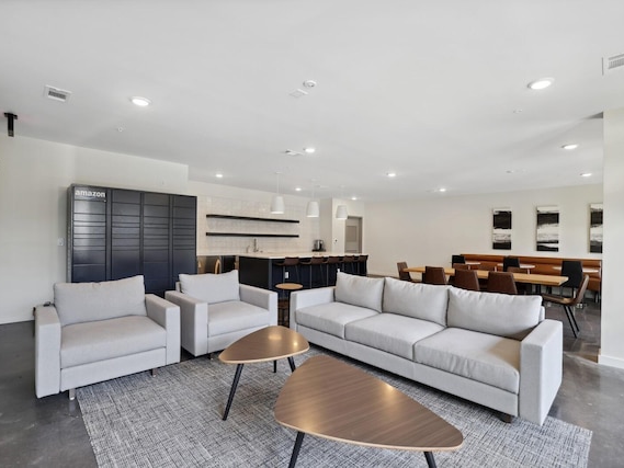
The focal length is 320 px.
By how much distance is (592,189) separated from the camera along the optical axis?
727 cm

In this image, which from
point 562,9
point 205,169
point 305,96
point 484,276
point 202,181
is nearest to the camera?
point 562,9

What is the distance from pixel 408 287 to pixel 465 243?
6.68 metres

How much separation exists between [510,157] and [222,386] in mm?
5343

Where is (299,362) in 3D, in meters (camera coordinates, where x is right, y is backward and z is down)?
(-0.12, -3.33, 1.35)

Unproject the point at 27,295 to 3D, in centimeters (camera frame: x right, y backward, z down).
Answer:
(-412, -472, 89)

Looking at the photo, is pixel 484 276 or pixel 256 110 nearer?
pixel 256 110

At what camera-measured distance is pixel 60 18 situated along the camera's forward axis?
2.06 m

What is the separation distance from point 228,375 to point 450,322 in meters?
2.22

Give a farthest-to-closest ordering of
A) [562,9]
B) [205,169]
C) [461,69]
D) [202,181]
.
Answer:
[202,181] > [205,169] > [461,69] > [562,9]

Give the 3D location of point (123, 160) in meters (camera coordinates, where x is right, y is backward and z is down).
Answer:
(-3.13, -5.36, -1.22)

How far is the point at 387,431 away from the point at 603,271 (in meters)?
3.32

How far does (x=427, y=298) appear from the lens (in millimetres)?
3306

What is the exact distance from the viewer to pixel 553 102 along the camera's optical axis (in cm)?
310

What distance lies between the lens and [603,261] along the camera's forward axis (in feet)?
10.8

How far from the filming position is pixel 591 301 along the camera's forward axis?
648 cm

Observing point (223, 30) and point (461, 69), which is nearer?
point (223, 30)

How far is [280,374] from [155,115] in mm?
3124

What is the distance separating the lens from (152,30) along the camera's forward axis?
7.04 feet

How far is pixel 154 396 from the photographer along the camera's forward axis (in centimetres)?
264

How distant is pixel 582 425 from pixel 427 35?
294 cm

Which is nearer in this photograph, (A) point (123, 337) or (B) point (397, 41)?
(B) point (397, 41)

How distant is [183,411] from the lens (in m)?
2.39
